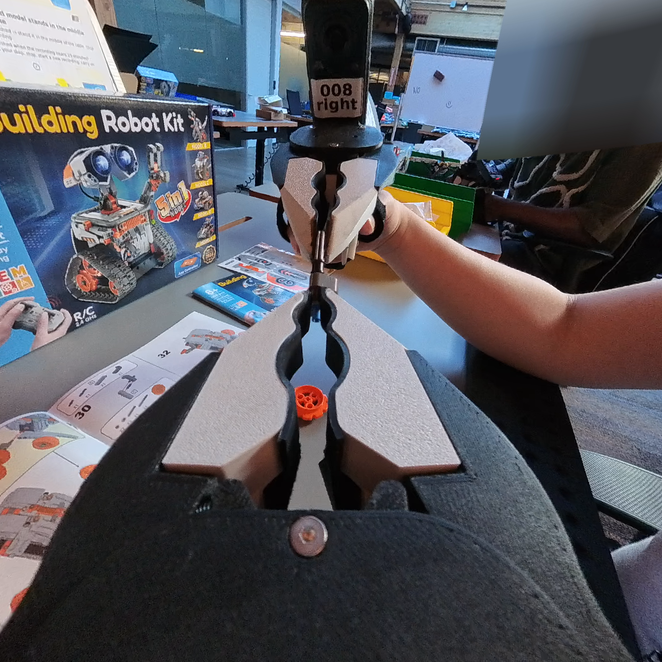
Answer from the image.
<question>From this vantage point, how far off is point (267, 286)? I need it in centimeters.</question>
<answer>47.6 centimetres</answer>
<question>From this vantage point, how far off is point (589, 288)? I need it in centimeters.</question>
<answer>109.4 centimetres</answer>
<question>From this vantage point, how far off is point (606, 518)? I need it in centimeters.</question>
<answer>103.1 centimetres</answer>
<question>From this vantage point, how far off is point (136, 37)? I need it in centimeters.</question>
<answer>142.3 centimetres</answer>
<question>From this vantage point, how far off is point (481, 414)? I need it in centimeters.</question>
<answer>7.8 centimetres</answer>
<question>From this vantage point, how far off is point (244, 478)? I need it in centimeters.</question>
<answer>6.7 centimetres</answer>
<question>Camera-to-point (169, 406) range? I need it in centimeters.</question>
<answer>7.7 centimetres</answer>
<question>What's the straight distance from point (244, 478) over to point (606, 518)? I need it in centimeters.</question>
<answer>141.6 centimetres</answer>
